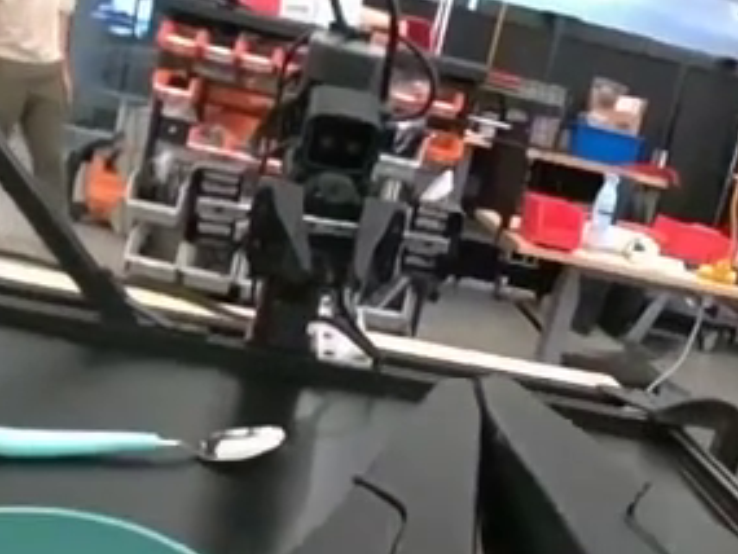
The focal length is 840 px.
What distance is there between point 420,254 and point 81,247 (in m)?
0.315

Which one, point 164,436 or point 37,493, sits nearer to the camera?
point 37,493

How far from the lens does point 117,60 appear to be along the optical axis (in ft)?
14.609

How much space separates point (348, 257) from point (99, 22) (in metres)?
4.318

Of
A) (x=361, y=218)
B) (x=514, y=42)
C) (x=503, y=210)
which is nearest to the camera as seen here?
(x=361, y=218)

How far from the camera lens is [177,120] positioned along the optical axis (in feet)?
7.384

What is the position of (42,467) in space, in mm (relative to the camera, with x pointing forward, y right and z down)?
(505, -195, 114)

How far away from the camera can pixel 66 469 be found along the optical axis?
19.97 inches

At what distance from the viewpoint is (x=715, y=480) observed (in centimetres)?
67.4

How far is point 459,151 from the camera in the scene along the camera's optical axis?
89.64 inches

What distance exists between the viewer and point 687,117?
12.475 ft

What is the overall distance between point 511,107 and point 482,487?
283.3 cm

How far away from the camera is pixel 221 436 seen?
568 millimetres

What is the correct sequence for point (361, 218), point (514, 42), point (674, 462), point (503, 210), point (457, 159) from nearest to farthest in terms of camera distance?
point (361, 218) < point (674, 462) < point (457, 159) < point (503, 210) < point (514, 42)

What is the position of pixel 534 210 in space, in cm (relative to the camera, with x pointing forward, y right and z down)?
(232.4, 46.2, -18.5)

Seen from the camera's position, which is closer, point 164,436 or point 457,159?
point 164,436

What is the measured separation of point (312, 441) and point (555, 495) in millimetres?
563

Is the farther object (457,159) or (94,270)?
(457,159)

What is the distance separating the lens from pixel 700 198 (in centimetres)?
378.7

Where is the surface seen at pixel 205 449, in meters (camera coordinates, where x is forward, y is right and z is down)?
(0.556, -0.108, 0.113)

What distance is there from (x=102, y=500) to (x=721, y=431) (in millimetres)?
558

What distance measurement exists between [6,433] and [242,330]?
29.7 centimetres

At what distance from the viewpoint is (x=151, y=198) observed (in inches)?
90.94
